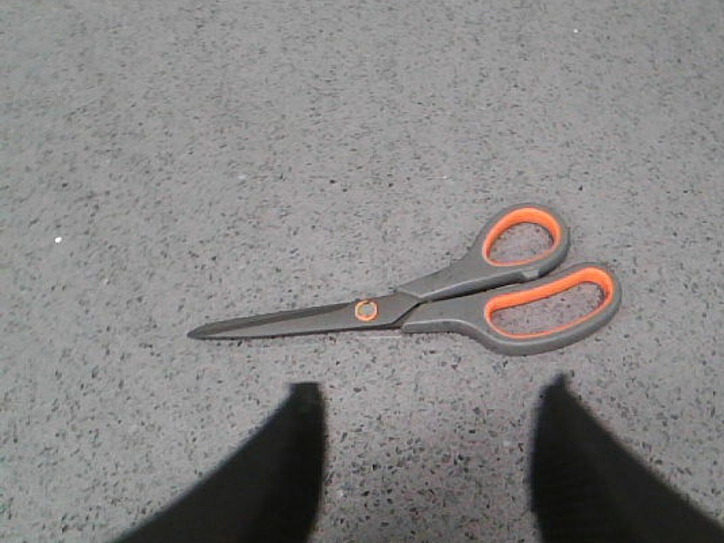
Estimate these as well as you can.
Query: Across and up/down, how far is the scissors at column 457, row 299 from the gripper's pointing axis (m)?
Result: The sideways and vertical offset from the gripper's axis to the scissors at column 457, row 299 is 0.014 m to the right and 0.063 m down.
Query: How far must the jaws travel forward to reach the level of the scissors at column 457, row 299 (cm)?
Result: Around 18.5 cm to go.
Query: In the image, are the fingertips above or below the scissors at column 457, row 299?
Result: The fingertips appear below the scissors at column 457, row 299 in the image.
